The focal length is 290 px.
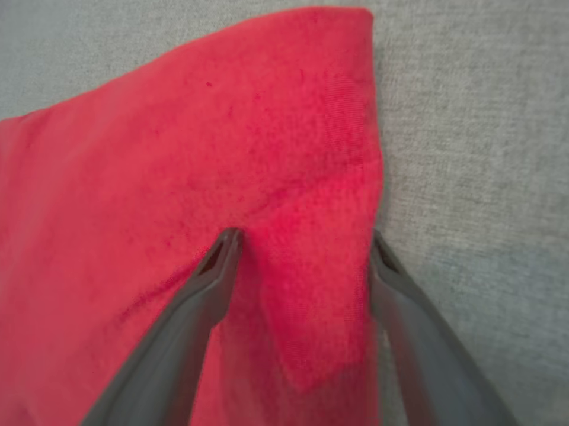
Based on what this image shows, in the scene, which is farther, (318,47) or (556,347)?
(318,47)

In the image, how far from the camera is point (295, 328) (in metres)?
0.097

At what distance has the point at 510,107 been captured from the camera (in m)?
0.083

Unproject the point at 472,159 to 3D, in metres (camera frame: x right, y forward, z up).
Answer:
(0.056, 0.086, 0.016)

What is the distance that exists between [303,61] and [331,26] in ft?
0.047

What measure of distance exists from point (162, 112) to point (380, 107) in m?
0.090

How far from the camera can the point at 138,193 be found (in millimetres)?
130

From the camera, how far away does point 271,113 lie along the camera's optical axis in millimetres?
105

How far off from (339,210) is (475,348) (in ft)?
0.183

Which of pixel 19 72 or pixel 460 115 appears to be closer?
pixel 460 115

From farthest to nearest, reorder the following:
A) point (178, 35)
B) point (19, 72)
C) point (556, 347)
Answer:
1. point (19, 72)
2. point (178, 35)
3. point (556, 347)

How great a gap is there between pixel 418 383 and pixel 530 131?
7.5cm

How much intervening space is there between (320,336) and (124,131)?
0.402 ft

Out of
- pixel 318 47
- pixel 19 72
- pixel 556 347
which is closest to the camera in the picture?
pixel 556 347

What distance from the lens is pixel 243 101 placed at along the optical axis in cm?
11.0

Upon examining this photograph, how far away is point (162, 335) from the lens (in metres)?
0.065

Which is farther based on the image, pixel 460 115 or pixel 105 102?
pixel 105 102

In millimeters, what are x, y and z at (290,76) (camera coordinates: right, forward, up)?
(2, 102, 48)

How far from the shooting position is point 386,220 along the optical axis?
0.095m

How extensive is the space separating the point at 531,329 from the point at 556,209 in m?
0.033

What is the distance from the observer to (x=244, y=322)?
10.7cm

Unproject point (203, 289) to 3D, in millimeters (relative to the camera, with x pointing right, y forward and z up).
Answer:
(-22, 78, -20)

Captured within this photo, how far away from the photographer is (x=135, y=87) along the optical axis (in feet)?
0.452
